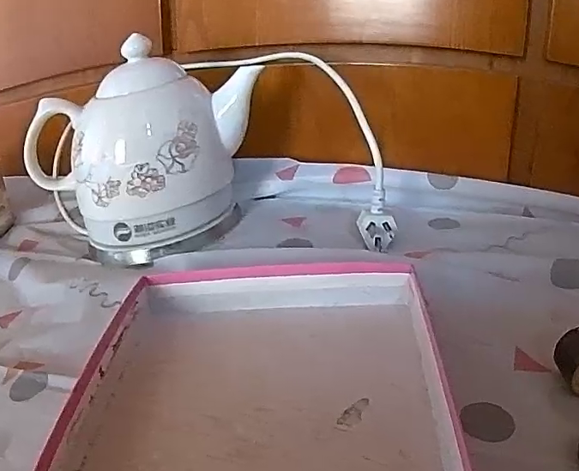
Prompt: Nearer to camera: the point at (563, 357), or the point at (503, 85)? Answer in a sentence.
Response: Of the point at (563, 357) and the point at (503, 85), the camera is closer to the point at (563, 357).

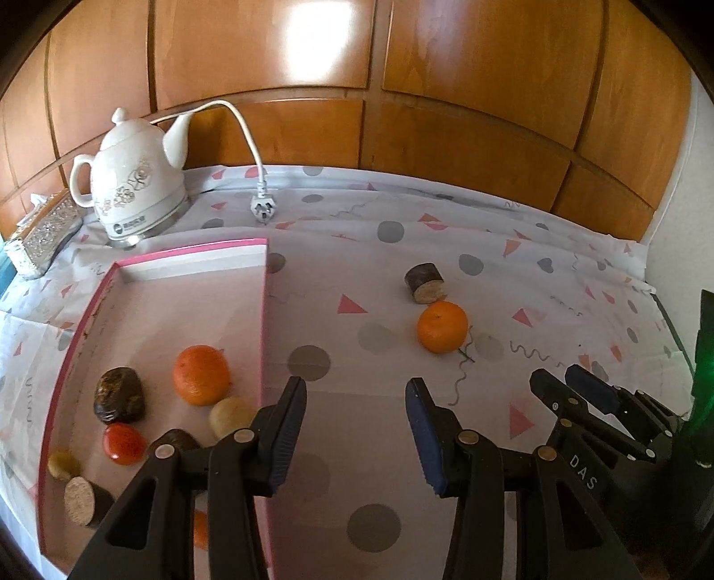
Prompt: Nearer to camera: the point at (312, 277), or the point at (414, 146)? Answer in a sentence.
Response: Of the point at (312, 277) and the point at (414, 146), the camera is closer to the point at (312, 277).

